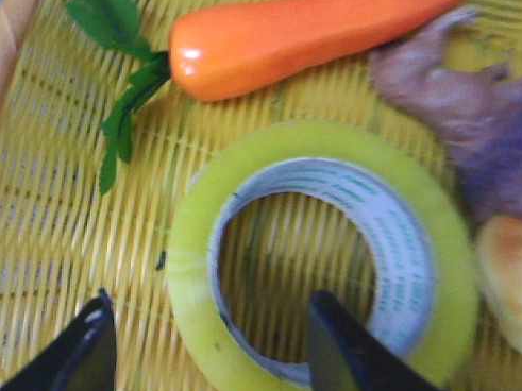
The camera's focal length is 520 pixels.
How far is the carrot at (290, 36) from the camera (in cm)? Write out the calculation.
Physical size ≈ 13.7 cm
Edges: (170, 61), (451, 5)
Size in pixels = √((451 - 170)² + (61 - 5)²) = 287 px
Depth = focal length · physical size / size in pixels = 520 · 13.7 / 287 = 24.8 cm
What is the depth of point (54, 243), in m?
0.227
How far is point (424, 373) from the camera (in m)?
0.183
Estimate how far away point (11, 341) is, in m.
0.206
